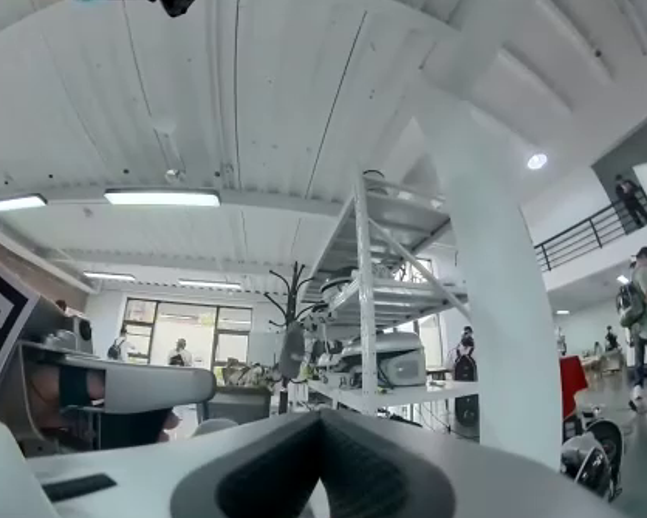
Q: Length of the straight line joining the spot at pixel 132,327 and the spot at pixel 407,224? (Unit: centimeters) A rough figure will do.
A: 606 centimeters
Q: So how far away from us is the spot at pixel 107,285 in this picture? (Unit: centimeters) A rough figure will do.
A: 440 centimeters
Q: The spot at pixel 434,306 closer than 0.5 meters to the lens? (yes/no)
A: no
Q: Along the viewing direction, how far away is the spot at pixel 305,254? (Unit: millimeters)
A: 3575 millimeters
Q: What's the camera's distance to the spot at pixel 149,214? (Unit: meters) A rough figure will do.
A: 2.50 meters
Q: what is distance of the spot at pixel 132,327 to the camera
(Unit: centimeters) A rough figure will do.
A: 437 centimeters
